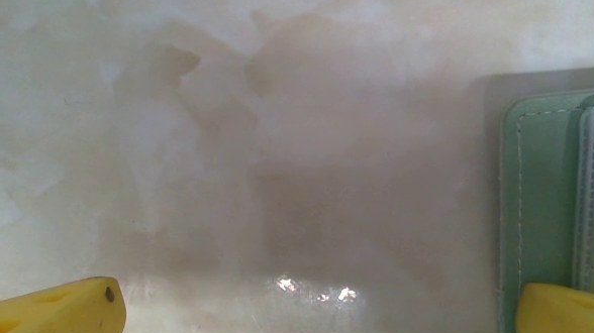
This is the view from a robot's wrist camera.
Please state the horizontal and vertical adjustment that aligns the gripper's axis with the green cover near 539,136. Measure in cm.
Go 4.9 cm right and 3.7 cm up.
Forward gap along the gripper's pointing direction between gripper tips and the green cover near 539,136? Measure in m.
Approx. 0.013 m.
